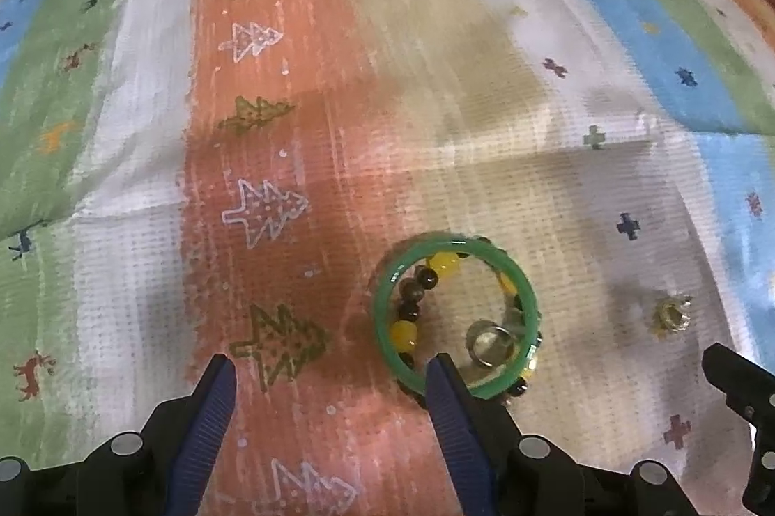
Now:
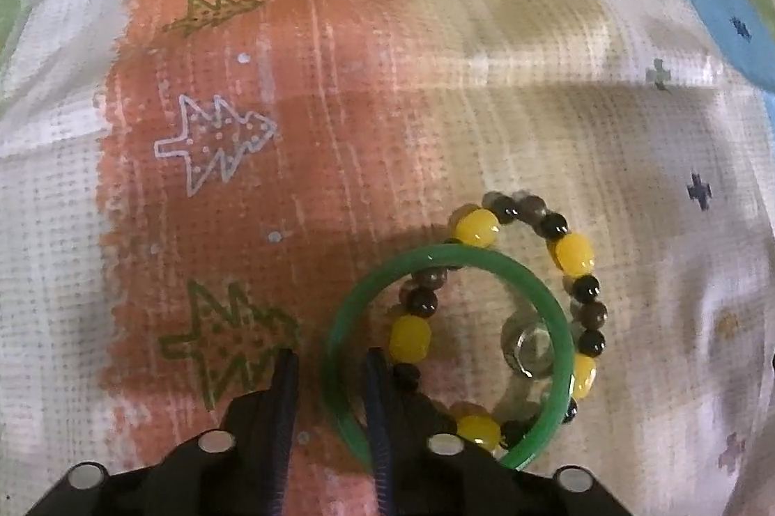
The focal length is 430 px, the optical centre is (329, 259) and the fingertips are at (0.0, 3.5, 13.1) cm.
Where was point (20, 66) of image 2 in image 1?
[103, 145]
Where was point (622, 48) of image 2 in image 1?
[561, 122]
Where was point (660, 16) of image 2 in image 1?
[603, 86]
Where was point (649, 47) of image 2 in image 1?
[586, 117]
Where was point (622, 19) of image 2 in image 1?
[562, 98]
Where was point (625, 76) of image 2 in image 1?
[565, 143]
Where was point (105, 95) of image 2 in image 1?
[184, 177]
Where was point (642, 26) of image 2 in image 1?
[581, 101]
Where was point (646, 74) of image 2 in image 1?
[583, 139]
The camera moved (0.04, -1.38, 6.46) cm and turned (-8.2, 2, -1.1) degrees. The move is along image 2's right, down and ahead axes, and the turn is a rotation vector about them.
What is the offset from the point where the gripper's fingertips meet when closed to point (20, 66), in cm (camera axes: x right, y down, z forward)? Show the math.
In image 1: (103, 145)
Lens distortion: too large to triangulate
Estimated depth ≈ 14.7 cm
Right of the camera ≈ -14.5 cm
Down from the camera ≈ -9.1 cm
Offset = (right, down, depth) - fingertips = (-14.5, -9.1, 14.7) - (0.0, 3.5, 13.1) = (-14.5, -12.6, 1.6) cm
Between the fingers? no
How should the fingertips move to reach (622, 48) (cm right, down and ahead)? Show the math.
In image 1: (561, 122)
Lens distortion: too large to triangulate
Estimated depth ≈ 14.0 cm
Right of the camera ≈ 12.9 cm
Down from the camera ≈ -9.4 cm
Offset = (right, down, depth) - fingertips = (12.9, -9.4, 14.0) - (0.0, 3.5, 13.1) = (12.9, -12.9, 0.9) cm
Between the fingers? no
